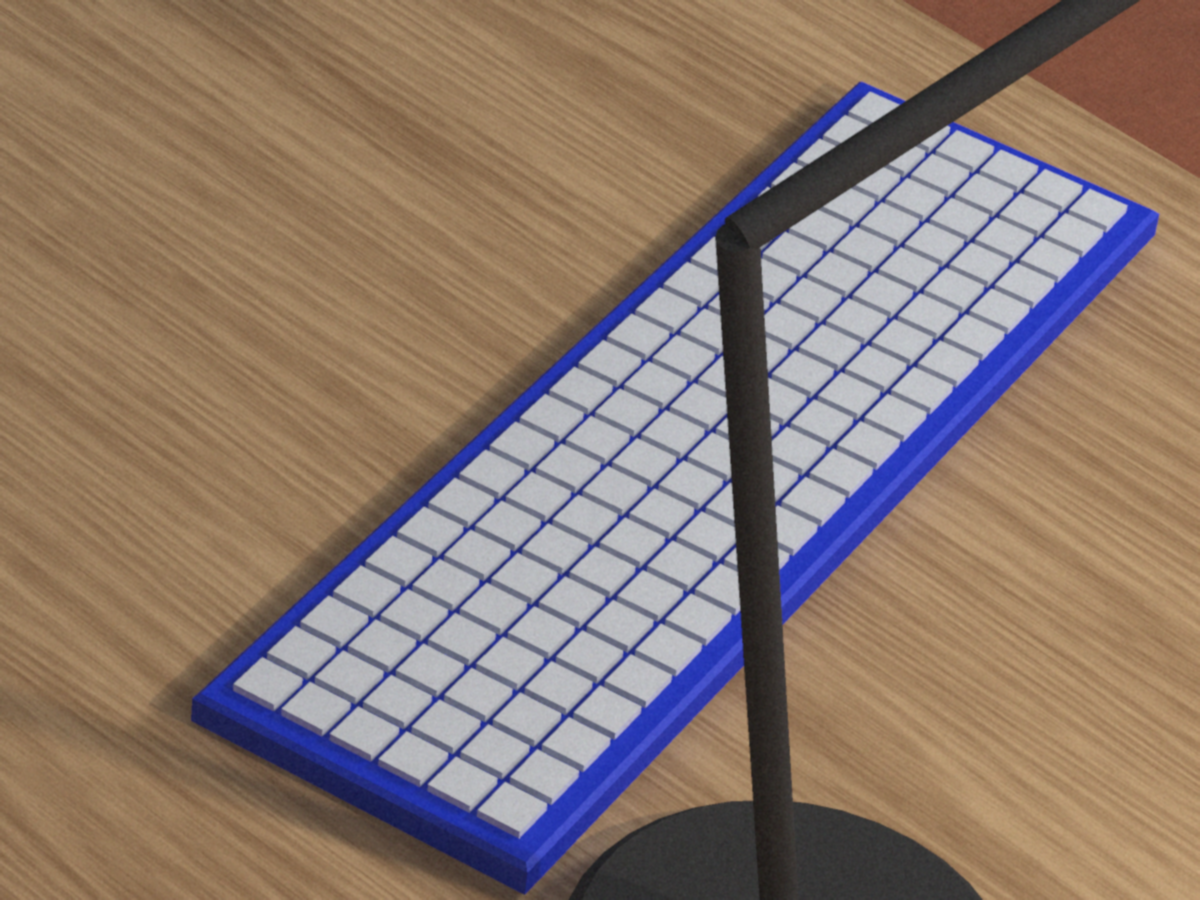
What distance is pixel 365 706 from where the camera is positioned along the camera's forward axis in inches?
65.59

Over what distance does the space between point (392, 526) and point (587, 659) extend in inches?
3.59

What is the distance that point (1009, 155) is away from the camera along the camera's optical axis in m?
1.92

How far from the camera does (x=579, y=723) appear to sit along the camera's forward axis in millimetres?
1667

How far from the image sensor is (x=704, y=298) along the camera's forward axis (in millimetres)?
1841

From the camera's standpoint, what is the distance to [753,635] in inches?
58.27

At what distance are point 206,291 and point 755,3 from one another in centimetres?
28.8

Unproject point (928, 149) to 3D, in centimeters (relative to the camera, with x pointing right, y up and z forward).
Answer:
(12.3, 11.3, 192.4)

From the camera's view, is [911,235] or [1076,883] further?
[911,235]

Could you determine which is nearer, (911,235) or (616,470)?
(616,470)

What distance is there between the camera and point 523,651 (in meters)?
1.69

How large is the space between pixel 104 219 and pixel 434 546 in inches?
8.83

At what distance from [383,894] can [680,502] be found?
0.668ft

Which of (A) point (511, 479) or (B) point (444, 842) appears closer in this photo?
(B) point (444, 842)

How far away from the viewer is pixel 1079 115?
197.6 centimetres

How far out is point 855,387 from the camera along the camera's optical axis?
1.81 m

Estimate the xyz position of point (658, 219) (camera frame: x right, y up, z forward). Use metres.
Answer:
(0.022, 0.085, 1.902)

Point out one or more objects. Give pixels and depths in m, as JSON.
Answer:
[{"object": "keyboard", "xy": [621, 500], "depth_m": 1.753}]
